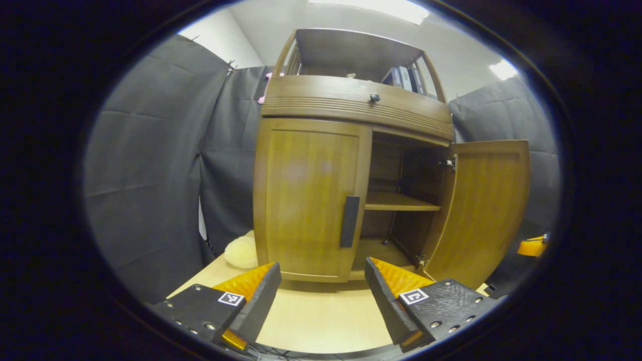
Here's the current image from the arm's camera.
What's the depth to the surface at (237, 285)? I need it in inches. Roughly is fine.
3
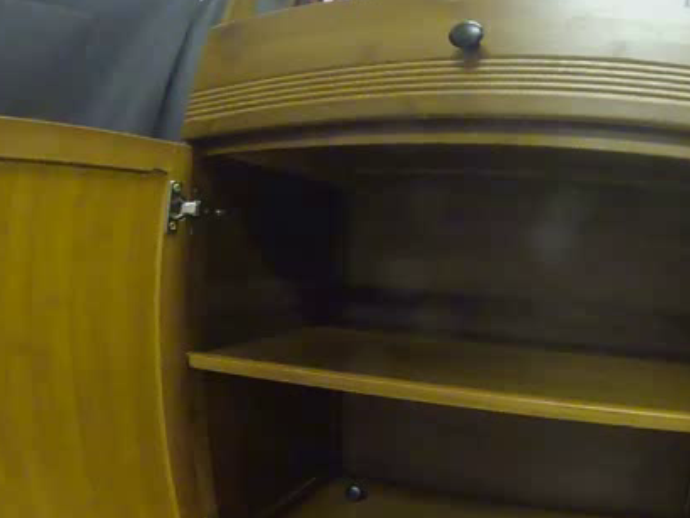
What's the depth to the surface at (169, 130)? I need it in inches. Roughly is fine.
46
